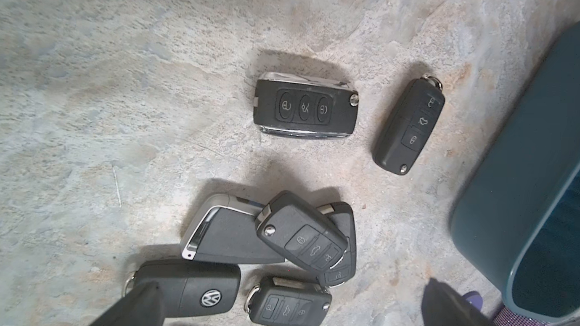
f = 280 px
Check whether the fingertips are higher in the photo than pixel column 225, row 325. Yes.
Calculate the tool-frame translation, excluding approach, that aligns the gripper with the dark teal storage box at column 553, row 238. In the end effector's frame, pointing the fingers straight at the dark teal storage box at column 553, row 238 calls for a shift of 26.8 centimetres right and 13.5 centimetres down.
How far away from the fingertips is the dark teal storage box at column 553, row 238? The dark teal storage box is 33.6 centimetres away.
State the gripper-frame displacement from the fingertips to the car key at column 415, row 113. I'd say 8.2 centimetres right, 1.2 centimetres up and 11.3 centimetres forward.
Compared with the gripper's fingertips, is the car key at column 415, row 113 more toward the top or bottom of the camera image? The car key at column 415, row 113 is nearer the top of the camera image than the gripper's fingertips.
